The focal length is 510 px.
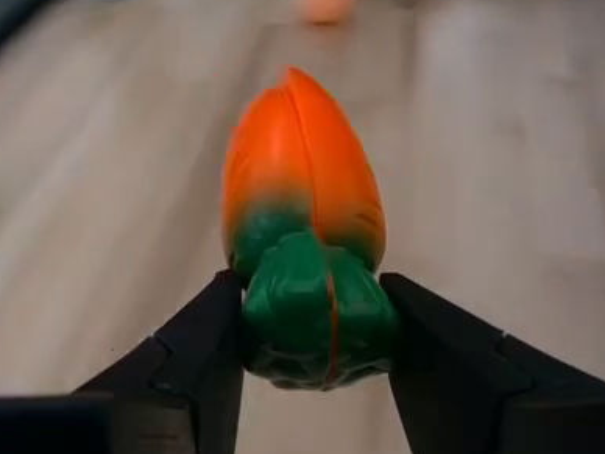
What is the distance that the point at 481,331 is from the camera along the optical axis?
78 mm

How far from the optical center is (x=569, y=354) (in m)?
0.277

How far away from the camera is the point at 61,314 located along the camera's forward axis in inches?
11.32

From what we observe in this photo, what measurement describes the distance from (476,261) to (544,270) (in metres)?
0.039

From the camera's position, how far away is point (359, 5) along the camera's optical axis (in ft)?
1.680

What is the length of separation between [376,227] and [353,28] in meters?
0.427

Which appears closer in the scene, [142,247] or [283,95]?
[283,95]

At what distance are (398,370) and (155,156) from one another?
316mm

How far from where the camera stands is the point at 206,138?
0.384 meters

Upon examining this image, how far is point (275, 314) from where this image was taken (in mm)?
86

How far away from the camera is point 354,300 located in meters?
0.088

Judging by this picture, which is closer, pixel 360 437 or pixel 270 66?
pixel 360 437

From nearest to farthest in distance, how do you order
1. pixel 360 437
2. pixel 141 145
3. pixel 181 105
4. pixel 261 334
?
pixel 261 334 → pixel 360 437 → pixel 141 145 → pixel 181 105

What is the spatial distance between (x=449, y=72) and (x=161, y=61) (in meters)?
0.257

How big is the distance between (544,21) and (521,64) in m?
0.083

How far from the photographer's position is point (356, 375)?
0.093 metres

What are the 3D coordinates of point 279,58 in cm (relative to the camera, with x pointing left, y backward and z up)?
(2.1, -45.2, 15.2)

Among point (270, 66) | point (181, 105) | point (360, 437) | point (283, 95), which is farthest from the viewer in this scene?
point (270, 66)

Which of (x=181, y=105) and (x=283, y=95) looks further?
(x=181, y=105)

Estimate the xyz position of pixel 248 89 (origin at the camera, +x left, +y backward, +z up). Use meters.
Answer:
(0.046, -0.423, 0.116)

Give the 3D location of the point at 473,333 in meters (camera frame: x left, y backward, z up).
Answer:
(-0.025, -0.078, -0.016)

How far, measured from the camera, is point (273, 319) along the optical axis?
0.282 ft

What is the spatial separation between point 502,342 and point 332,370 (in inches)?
1.15
